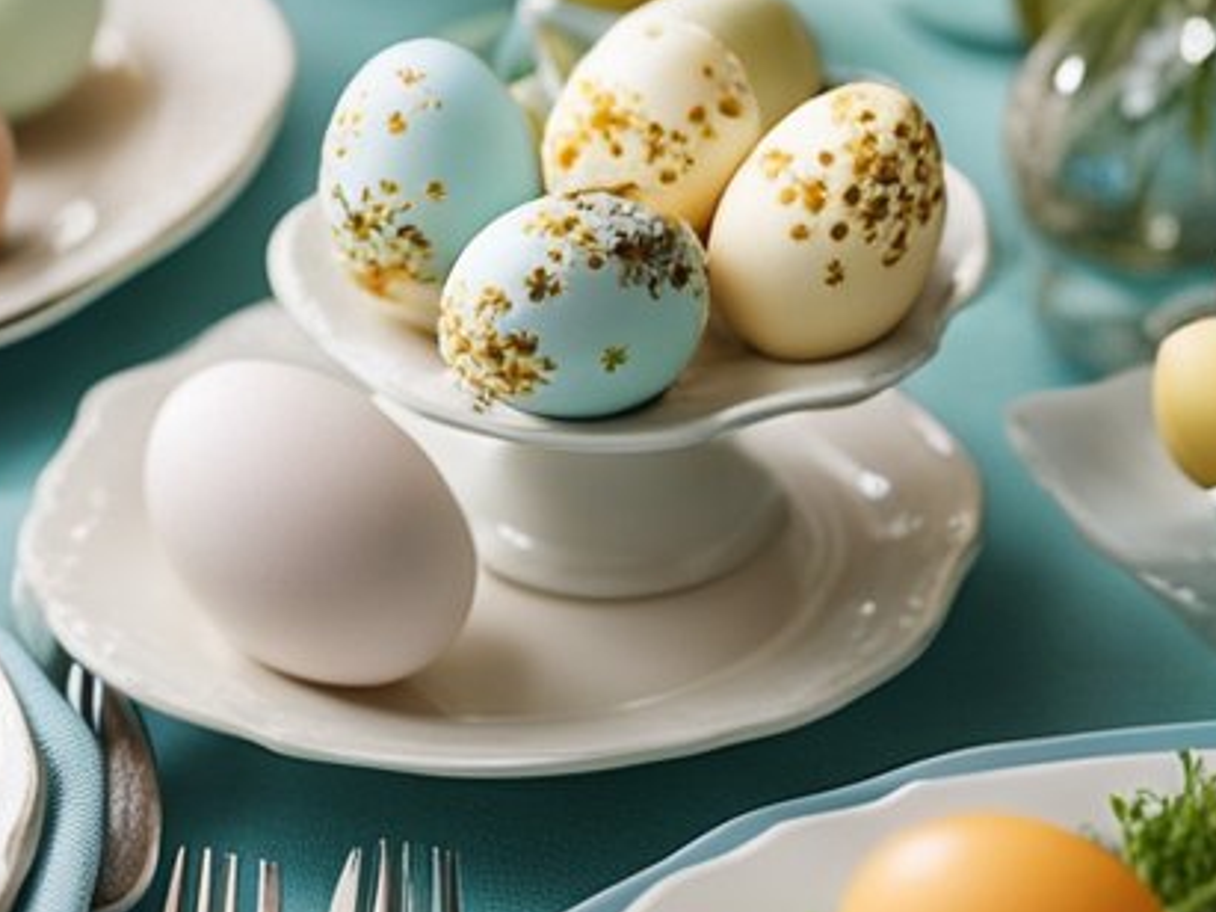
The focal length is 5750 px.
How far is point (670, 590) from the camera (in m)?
1.083
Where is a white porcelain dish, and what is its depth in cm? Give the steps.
Location: (522, 638)
Opposite edges: (31, 602), (951, 602)
Size in the image = 951 − 31 = 920 px
True size ≈ 17.1 cm
Distance from the camera = focal length × true size / size in the image = 5750 × 17.1 / 920 = 106.9 cm
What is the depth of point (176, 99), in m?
1.229
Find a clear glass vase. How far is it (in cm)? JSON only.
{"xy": [1190, 25], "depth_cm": 119.0}
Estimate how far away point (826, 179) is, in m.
1.025
